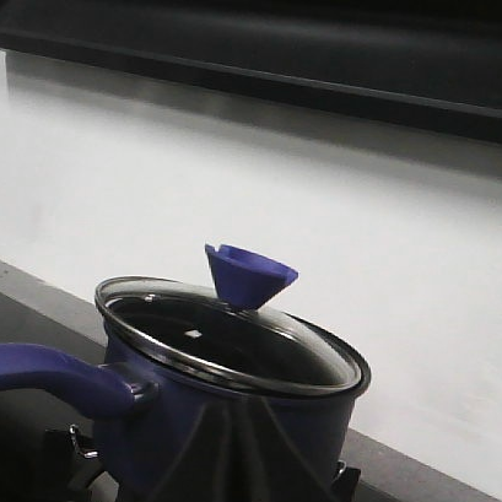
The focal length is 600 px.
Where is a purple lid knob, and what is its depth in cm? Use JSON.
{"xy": [247, 276], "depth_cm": 37.2}
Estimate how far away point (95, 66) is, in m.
0.733
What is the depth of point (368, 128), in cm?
60.8
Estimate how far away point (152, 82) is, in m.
0.760
